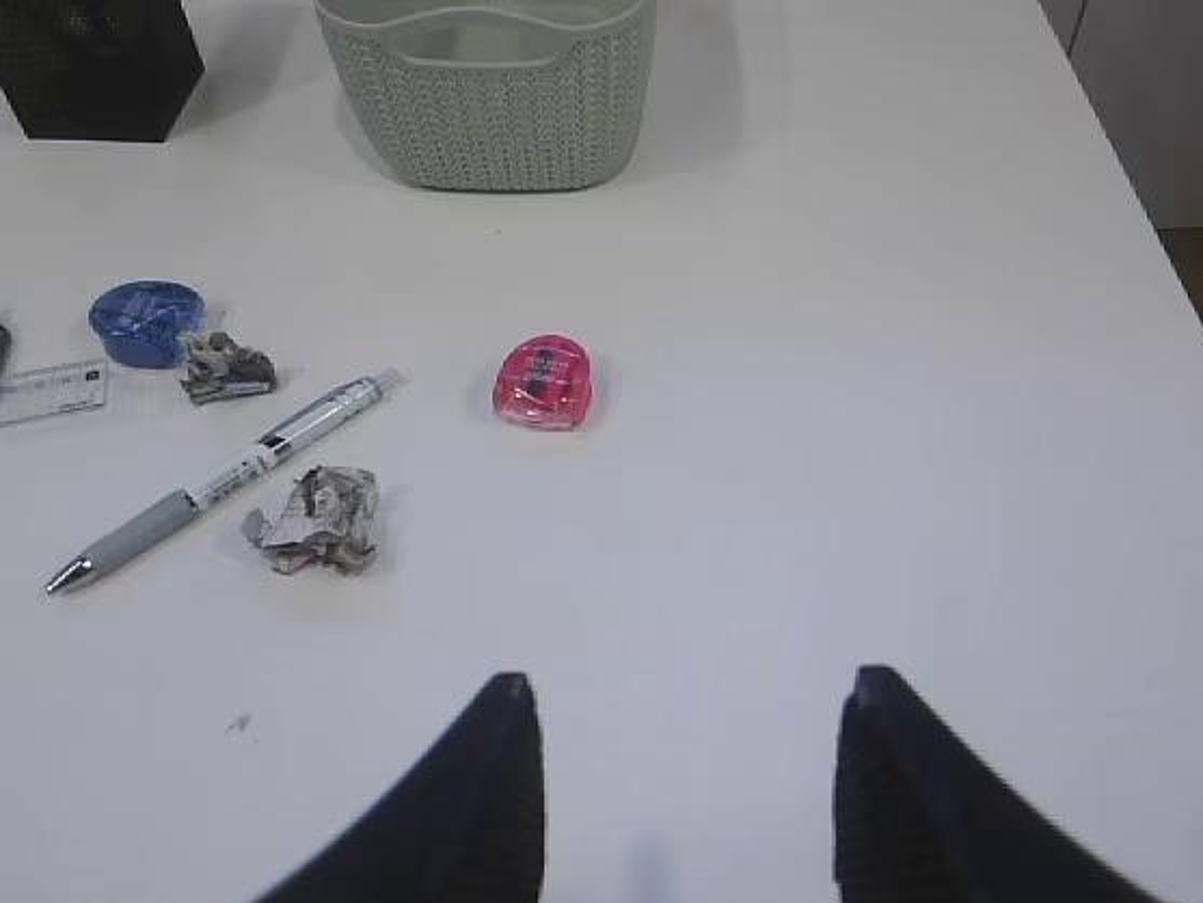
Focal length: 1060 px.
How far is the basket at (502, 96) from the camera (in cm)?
48.3
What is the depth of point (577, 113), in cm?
48.7
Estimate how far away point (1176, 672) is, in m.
0.368
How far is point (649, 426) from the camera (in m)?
0.435
